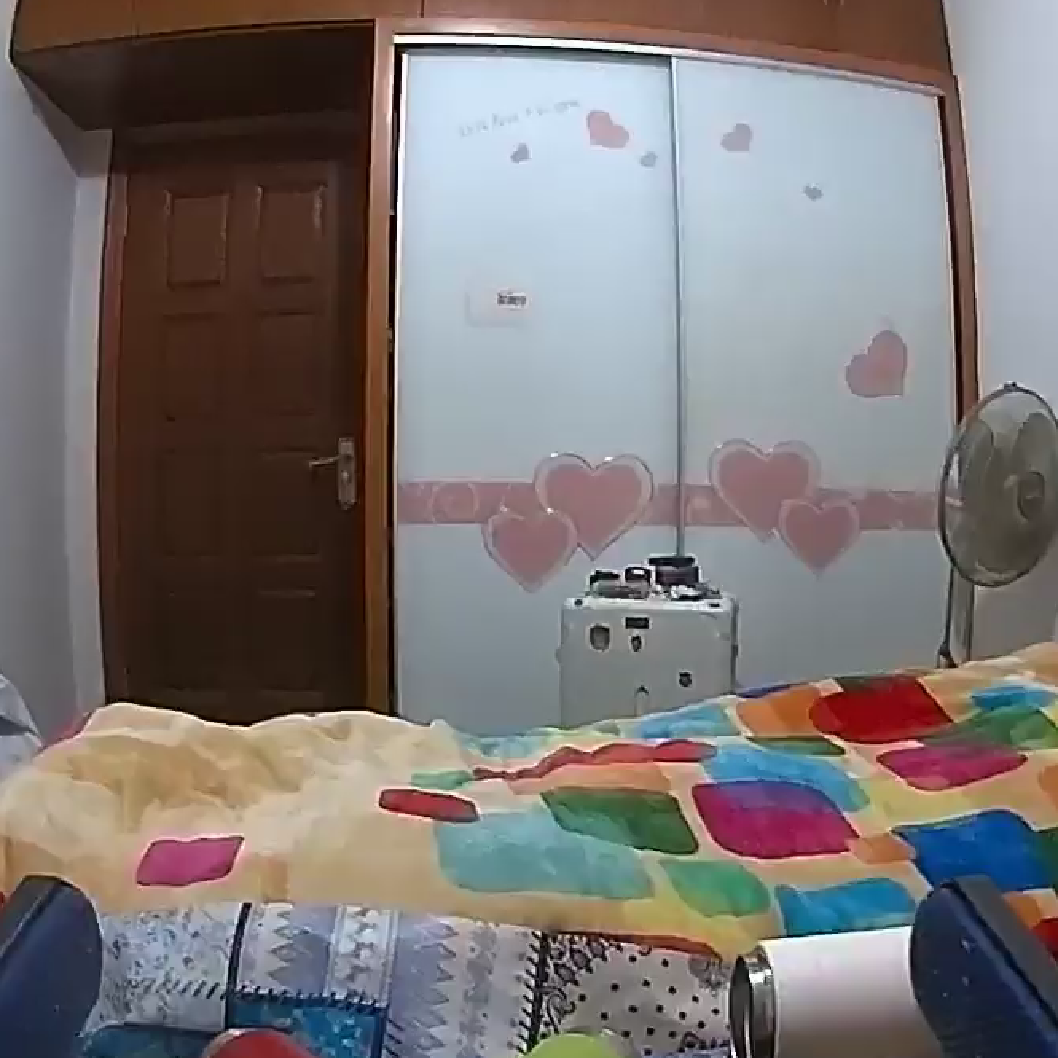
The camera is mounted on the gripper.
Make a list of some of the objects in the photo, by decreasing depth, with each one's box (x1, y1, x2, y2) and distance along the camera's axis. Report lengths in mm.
brown wooden door: [100, 145, 363, 722], 2844 mm
white sliding wardrobe: [394, 45, 958, 731], 2317 mm
white suitcase: [558, 594, 738, 727], 2012 mm

